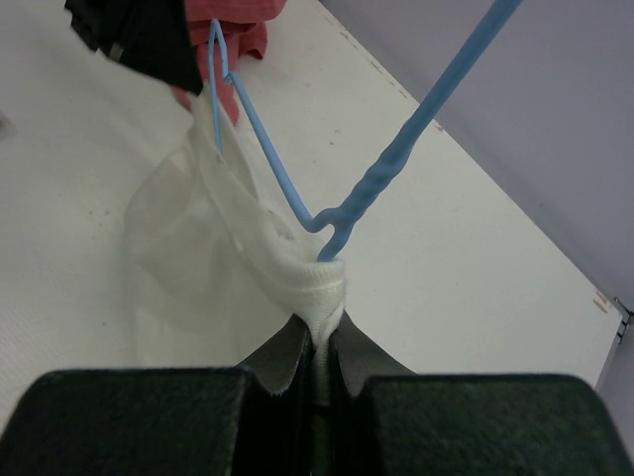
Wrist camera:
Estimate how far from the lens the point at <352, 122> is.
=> 60.8 cm.
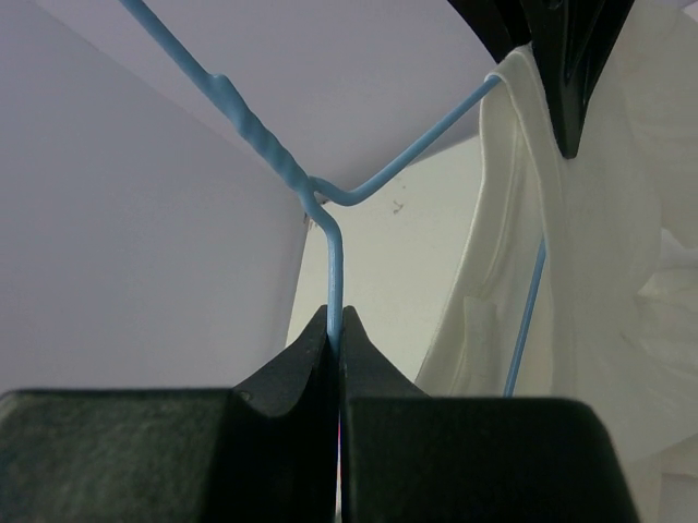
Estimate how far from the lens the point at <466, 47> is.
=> 68.0 cm.
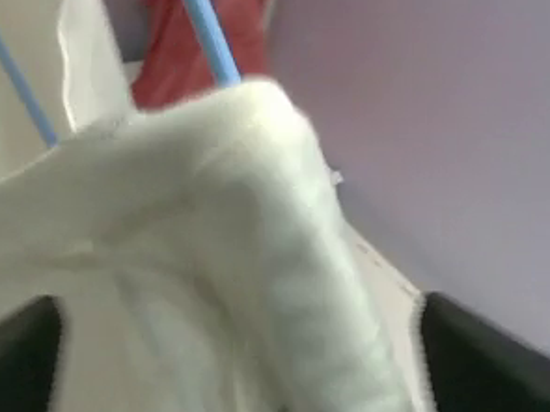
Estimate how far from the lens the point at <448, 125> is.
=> 79.8 cm.
